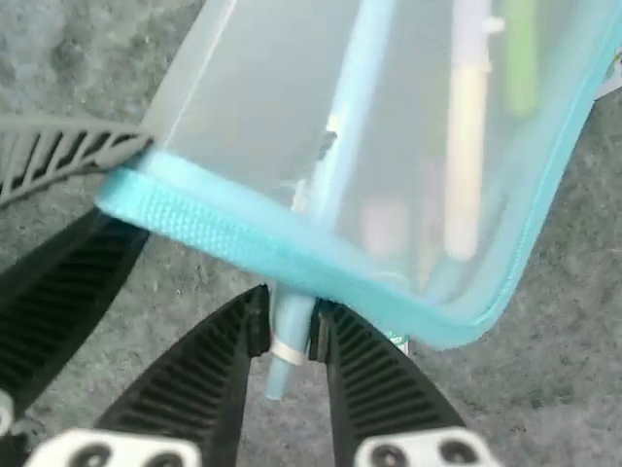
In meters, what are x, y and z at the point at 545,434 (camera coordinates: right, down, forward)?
(0.130, 0.115, 0.253)

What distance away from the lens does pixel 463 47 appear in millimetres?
173

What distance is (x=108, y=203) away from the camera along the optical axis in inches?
4.49

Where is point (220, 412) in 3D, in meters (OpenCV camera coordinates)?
(-0.020, 0.035, 0.086)

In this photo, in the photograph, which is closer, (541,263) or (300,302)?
(300,302)

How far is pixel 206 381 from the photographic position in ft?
0.304

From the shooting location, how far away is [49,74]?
0.187 m

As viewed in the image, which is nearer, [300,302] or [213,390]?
[213,390]

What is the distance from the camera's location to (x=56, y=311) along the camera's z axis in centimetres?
11.4

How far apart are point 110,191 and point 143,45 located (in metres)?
0.099

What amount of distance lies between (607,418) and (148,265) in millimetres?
268

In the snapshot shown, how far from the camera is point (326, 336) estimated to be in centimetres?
11.9

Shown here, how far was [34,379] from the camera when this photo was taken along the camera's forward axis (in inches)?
4.17

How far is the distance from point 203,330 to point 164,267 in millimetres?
121

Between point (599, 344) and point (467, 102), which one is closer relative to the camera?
point (467, 102)

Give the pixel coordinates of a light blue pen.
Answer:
(279,365)

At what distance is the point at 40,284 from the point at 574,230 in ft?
0.729

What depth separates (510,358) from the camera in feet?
0.779
